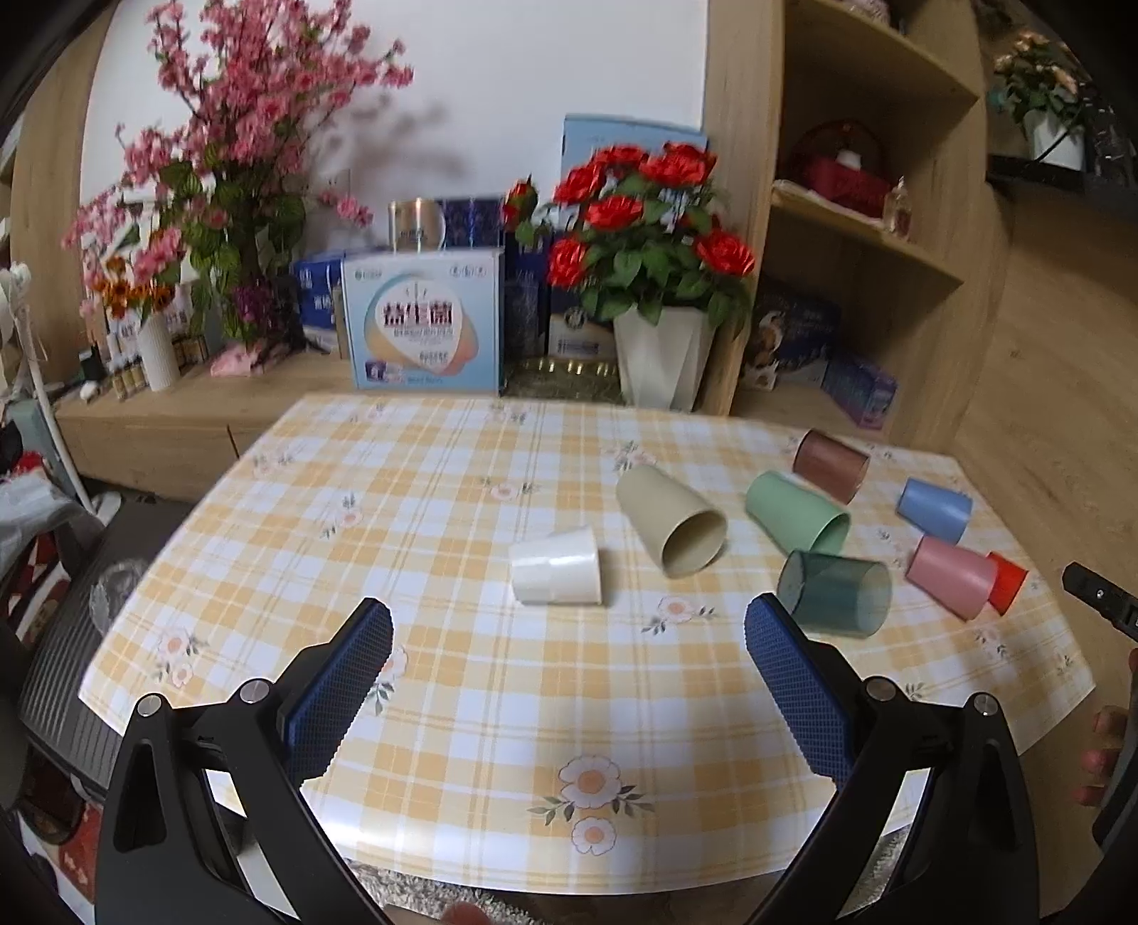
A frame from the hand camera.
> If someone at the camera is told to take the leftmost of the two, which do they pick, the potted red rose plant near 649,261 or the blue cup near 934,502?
the potted red rose plant
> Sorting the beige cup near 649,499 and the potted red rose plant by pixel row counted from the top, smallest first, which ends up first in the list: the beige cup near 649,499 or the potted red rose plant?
the potted red rose plant
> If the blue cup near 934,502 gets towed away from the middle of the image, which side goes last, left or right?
left
